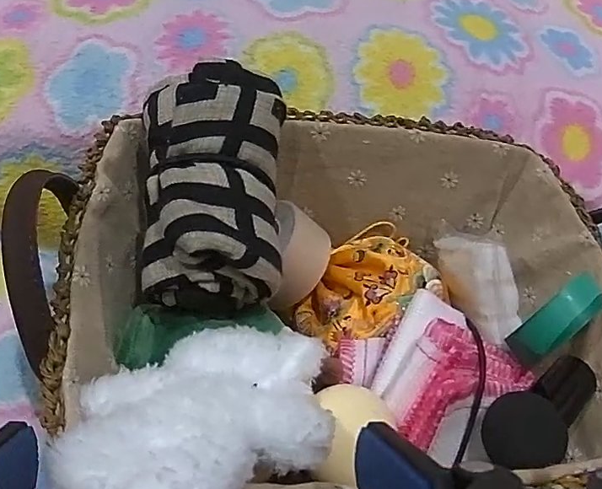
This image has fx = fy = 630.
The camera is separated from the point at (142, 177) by 28.7 cm.
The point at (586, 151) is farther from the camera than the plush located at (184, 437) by 18.9 cm.
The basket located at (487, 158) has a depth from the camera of 32.0 cm.
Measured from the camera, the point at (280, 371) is 20.4 cm away.
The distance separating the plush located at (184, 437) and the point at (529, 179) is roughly 23.9 cm.
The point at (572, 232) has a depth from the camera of 29.4 cm.
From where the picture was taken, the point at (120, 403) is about 17.2 cm away.
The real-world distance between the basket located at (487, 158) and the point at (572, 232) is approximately 5.9 cm.
